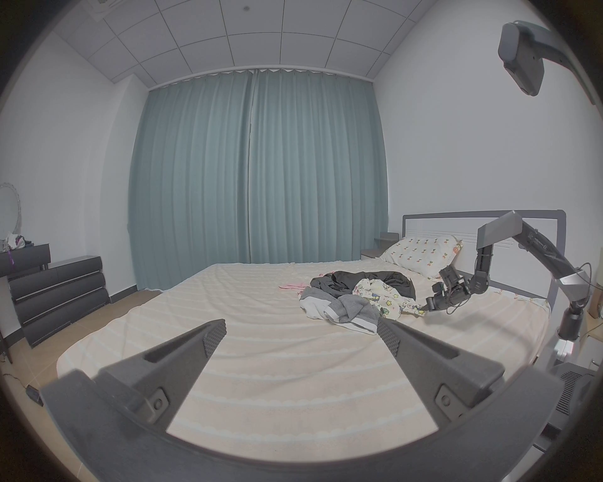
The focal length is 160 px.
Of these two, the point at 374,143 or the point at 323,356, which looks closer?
the point at 323,356

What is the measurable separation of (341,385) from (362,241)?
1.814 m

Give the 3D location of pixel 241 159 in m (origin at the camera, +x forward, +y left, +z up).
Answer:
(1.605, 0.642, 0.870)

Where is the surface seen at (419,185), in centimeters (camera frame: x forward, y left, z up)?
(132.6, -115.6, 53.1)

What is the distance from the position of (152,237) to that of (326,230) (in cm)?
209.8

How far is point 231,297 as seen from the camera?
0.758 meters

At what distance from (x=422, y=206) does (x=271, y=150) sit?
5.440ft

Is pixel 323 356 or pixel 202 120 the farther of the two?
pixel 202 120

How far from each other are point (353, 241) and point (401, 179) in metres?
0.910

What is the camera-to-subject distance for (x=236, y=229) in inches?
65.39

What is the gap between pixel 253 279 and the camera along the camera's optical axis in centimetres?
105.8

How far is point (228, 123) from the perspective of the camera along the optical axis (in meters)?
1.535

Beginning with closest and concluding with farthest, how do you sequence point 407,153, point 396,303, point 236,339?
1. point 236,339
2. point 396,303
3. point 407,153

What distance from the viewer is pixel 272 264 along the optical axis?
4.875ft

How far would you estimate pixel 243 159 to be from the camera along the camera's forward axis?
160.6 centimetres

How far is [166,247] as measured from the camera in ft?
5.193

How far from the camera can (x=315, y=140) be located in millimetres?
1690

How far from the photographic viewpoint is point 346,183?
178.2cm

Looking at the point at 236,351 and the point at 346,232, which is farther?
the point at 346,232

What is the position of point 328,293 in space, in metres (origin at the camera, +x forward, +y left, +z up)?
(0.648, -0.116, -0.224)

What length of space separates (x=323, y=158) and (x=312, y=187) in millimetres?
367

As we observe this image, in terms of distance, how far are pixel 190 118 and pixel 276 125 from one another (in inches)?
42.93

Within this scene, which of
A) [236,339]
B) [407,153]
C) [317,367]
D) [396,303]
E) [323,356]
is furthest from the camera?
[407,153]
